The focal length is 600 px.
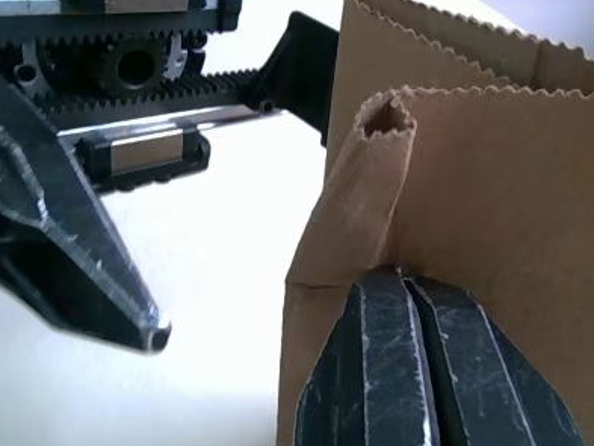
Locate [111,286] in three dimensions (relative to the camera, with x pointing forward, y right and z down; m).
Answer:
(0.090, -0.027, 0.009)

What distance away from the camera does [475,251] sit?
90 mm

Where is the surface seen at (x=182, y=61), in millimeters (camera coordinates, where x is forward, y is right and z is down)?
(151, -28, -40)

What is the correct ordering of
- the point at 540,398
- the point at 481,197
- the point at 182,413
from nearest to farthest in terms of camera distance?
1. the point at 540,398
2. the point at 481,197
3. the point at 182,413

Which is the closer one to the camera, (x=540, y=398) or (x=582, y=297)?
(x=540, y=398)

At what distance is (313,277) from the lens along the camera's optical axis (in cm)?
10.0

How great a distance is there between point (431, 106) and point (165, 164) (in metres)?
0.08

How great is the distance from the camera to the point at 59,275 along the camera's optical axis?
91mm

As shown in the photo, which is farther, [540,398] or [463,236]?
[463,236]

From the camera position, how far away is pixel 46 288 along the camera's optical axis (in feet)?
0.31

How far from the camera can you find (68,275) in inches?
3.56

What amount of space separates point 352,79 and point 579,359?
60 millimetres

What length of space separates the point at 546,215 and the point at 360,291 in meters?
0.03

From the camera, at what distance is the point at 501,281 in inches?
3.58

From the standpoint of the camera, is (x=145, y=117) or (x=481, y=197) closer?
(x=481, y=197)

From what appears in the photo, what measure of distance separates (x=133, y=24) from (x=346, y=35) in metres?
0.06

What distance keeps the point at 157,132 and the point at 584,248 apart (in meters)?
0.10

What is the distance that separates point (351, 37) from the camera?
0.335ft

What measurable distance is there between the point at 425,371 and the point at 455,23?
0.06 metres

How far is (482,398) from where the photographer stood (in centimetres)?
6.1

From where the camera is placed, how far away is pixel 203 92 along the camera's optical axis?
15.2cm

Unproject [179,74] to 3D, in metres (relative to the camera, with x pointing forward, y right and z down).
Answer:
(0.152, -0.029, -0.037)

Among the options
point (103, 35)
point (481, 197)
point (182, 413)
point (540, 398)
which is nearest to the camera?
point (540, 398)
